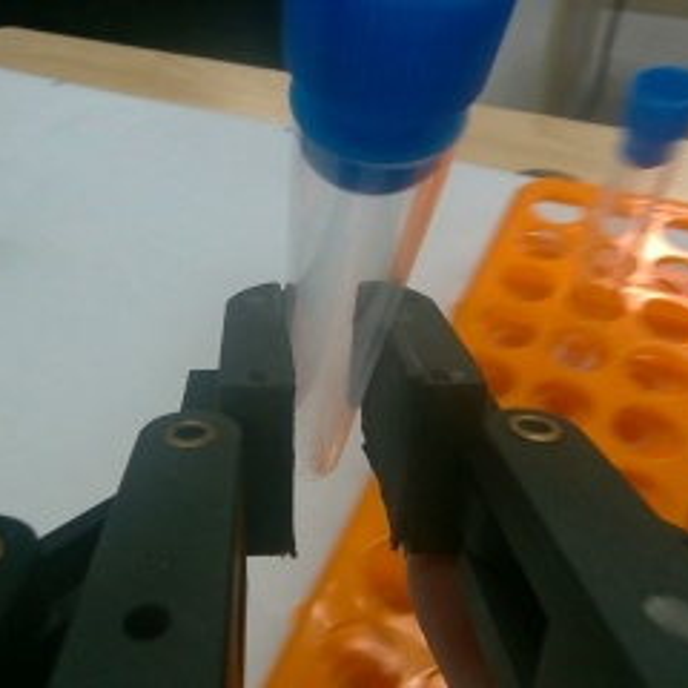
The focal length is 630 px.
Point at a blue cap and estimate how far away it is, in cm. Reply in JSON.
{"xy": [666, 93], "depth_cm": 14.0}
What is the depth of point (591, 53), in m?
1.30
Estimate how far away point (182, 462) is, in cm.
6.8
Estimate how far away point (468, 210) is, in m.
0.32
